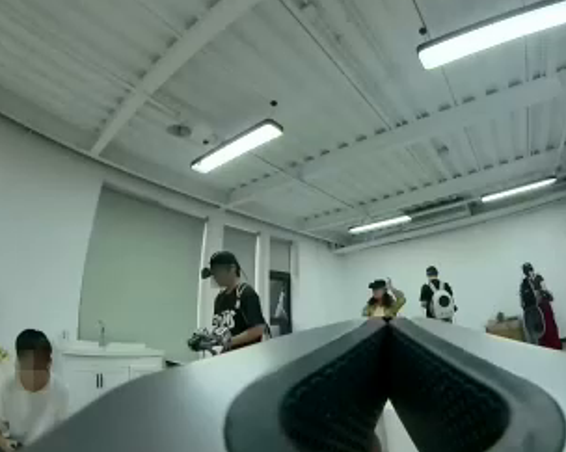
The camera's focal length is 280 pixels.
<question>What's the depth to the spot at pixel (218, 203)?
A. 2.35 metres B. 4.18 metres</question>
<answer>B</answer>
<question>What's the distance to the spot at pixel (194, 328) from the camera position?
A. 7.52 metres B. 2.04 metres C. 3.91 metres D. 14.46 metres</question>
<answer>C</answer>
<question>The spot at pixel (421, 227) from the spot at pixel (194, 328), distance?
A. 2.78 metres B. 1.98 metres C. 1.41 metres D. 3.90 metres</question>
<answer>D</answer>
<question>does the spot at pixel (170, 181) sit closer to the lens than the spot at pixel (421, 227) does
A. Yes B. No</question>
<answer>A</answer>
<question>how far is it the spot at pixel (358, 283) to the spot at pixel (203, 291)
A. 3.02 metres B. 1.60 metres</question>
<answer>A</answer>
